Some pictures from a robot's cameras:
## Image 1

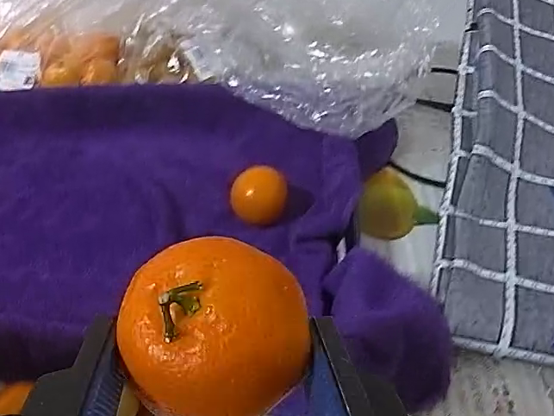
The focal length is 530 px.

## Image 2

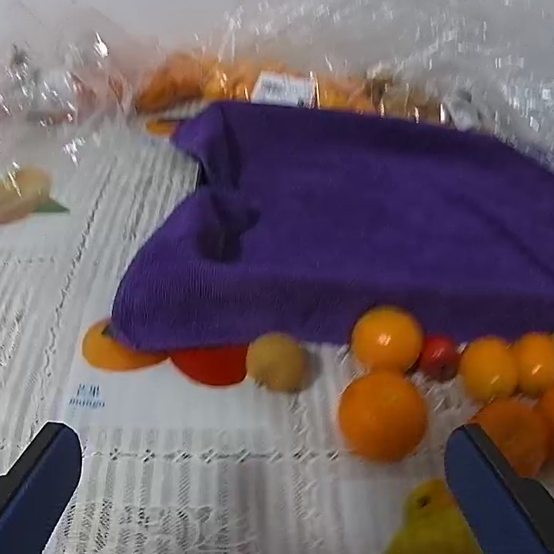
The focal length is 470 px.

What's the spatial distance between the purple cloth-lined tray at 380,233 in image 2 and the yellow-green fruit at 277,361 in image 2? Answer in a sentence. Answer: The vector from the purple cloth-lined tray at 380,233 in image 2 to the yellow-green fruit at 277,361 in image 2 has a length of 14.0 cm.
